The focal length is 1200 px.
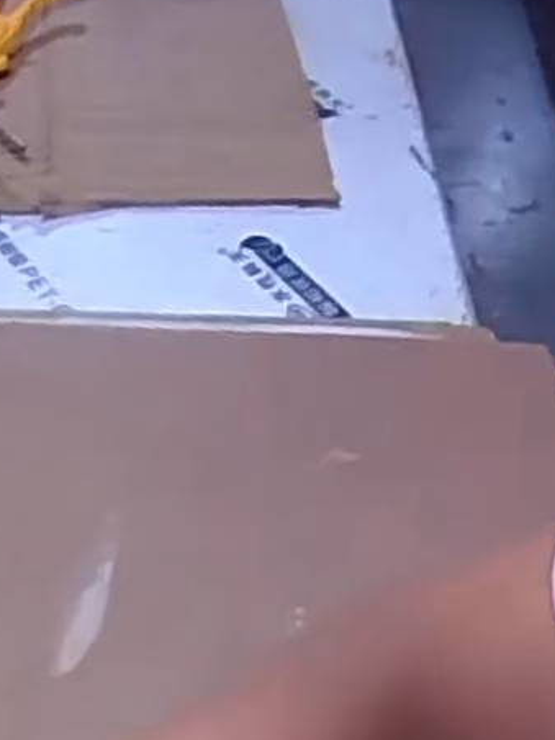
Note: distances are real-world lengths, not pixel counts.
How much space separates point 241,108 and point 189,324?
21.8 cm

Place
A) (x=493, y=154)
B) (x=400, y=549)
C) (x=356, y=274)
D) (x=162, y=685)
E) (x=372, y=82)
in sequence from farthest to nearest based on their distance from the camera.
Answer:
(x=493, y=154)
(x=372, y=82)
(x=356, y=274)
(x=400, y=549)
(x=162, y=685)

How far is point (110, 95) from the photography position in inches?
30.99

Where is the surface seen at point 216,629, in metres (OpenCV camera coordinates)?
(-0.026, 0.110, 0.521)

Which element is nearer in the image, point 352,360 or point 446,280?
point 352,360

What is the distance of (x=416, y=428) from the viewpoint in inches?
23.33

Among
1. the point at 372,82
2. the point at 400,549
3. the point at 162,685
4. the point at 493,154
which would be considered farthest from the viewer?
the point at 493,154

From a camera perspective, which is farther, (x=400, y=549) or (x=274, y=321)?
(x=274, y=321)

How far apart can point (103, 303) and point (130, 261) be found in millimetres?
44

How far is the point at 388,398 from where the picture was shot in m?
0.602

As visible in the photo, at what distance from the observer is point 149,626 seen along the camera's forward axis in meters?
0.519

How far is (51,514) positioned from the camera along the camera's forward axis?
21.11 inches

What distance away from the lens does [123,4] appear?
0.886 meters

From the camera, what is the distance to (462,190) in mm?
2424

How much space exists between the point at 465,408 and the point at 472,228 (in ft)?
6.003

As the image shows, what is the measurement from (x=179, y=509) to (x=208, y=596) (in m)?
0.043

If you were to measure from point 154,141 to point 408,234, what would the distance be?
168mm

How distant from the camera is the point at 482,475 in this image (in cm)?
57.8

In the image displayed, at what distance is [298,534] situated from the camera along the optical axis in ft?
1.826

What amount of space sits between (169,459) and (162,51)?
39.2 cm

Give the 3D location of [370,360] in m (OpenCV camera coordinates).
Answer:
(0.047, -0.005, 0.625)

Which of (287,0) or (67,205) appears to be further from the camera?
(287,0)

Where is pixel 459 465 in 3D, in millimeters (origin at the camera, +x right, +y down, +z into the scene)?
(84, 44, 581)
